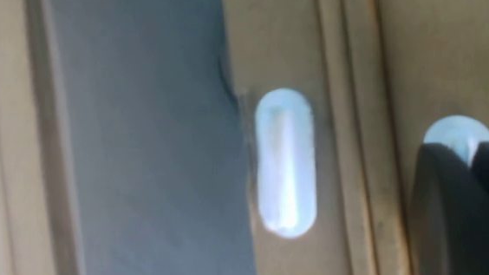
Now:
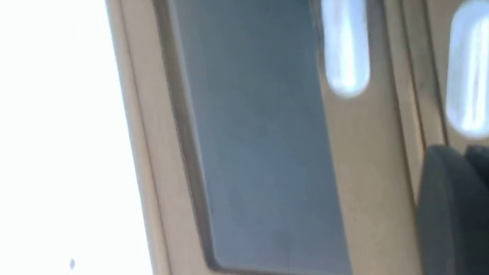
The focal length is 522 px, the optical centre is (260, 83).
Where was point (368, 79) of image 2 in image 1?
[314, 218]
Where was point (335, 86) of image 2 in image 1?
[270, 224]
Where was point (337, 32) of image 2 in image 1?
[276, 159]
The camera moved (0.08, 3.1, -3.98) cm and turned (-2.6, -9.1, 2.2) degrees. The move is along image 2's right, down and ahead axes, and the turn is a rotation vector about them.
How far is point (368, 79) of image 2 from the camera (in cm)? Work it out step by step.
Match in image 1: (314, 218)
Lens distortion: small
Corrected for the turn = (314, 218) rotated by (2.6, 9.1, -2.2) degrees = (404, 193)
Shift in y = 193 − 79 = 114 px
Pixels from centre = 193 − 83 = 110 px
Depth = (focal length × move down − pixels from centre × move ahead) / shift = (522 × 3.1 − 110 × (-3.98)) / 114 = (1618.2 − (-437.8)) / 114 = 2056 / 114 = 18.0 cm
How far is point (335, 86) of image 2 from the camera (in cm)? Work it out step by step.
Match in image 1: (270, 224)
Lens distortion: small
Corrected for the turn = (270, 224) rotated by (2.6, 9.1, -2.2) degrees = (358, 199)
Shift in y = 199 − 86 = 113 px
Pixels from centre = 199 − 83 = 116 px
Depth = (focal length × move down − pixels from centre × move ahead) / shift = (522 × 3.1 − 116 × (-3.98)) / 113 = (1618.2 − (-461.68)) / 113 = 2079.88 / 113 = 18.4 cm
